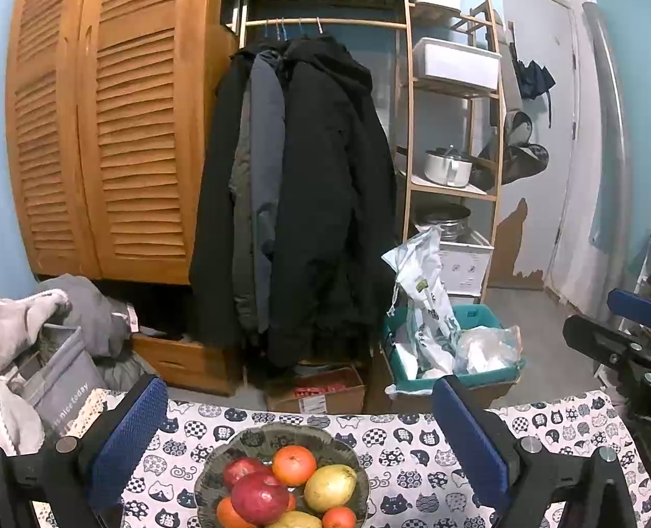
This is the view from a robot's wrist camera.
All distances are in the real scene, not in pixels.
Straight-line distance, the spot at pixel <253, 177> to the spot at pixel <113, 250>: 49.8cm.
The spot at pixel <303, 249> sits 63.4cm from the camera.
The depth of the spot at pixel <410, 520> is 32.9cm.
The spot at pixel <256, 160> has a depth from the camera of 61.8cm.
Between the spot at pixel <253, 177> and the spot at pixel <113, 250>, the greater distance from the camera belongs to the spot at pixel <113, 250>.
The spot at pixel <431, 229> is at a depth of 75.1cm.
